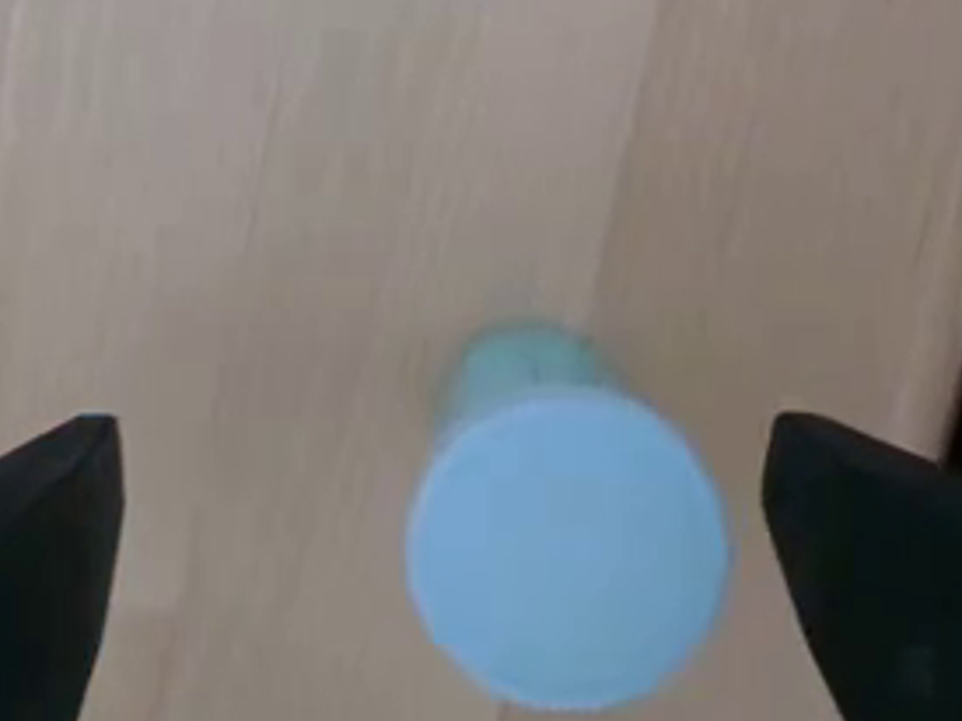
In reality, the small bottle is 1.0 inches wide.
The photo places the small bottle at a depth of 3.7 inches.
